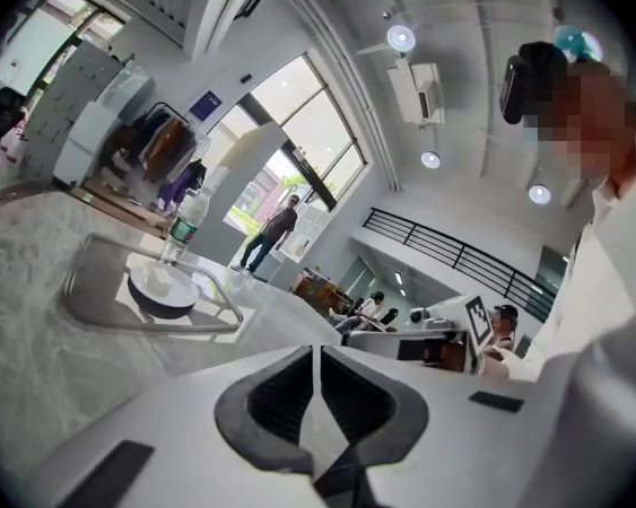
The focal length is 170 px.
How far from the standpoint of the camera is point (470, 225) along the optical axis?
12.792 ft

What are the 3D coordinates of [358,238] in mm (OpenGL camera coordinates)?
(1325, 500, -5450)

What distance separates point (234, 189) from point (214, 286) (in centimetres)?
148.4

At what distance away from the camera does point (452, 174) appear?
14.797 feet

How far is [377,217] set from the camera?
5.581 m

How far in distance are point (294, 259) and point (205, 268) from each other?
107.80 inches

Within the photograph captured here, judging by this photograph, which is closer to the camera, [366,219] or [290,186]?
[290,186]

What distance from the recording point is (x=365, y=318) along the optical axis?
9.969 feet

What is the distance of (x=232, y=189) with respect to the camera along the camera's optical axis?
5.172ft

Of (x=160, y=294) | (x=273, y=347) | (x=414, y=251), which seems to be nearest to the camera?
(x=160, y=294)

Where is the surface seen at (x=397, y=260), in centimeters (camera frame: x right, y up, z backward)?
(230.7, -17.3, -471.0)

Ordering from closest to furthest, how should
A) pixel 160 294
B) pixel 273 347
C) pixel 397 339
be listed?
pixel 397 339
pixel 160 294
pixel 273 347

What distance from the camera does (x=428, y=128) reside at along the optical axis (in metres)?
3.714

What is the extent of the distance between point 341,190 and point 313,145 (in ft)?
5.418

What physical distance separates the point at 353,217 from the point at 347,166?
62.46 inches

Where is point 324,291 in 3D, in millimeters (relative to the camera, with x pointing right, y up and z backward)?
(217, -1198, -5272)

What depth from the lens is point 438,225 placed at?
440.9cm

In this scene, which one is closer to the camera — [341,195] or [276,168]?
[276,168]

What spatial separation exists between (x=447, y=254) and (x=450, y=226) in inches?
34.66

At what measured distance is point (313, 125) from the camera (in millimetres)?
3611

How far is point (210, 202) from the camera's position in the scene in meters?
1.481

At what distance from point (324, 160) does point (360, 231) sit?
2503mm

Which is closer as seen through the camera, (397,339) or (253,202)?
(397,339)
